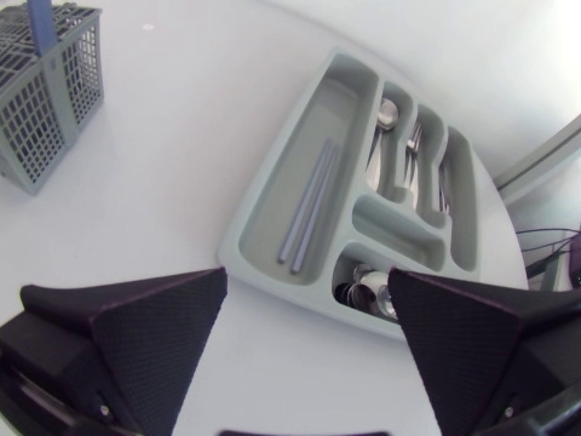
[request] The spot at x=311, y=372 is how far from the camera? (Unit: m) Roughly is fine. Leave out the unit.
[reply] 0.21
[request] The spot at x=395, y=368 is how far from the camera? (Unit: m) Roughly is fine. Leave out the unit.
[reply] 0.24
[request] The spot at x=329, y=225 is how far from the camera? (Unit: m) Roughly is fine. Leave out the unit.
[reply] 0.25
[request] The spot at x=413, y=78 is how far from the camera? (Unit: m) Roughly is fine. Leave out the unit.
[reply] 0.57
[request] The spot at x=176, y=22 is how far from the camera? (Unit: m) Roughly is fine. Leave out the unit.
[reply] 0.35
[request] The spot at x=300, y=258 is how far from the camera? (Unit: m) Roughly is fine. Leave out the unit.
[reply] 0.25
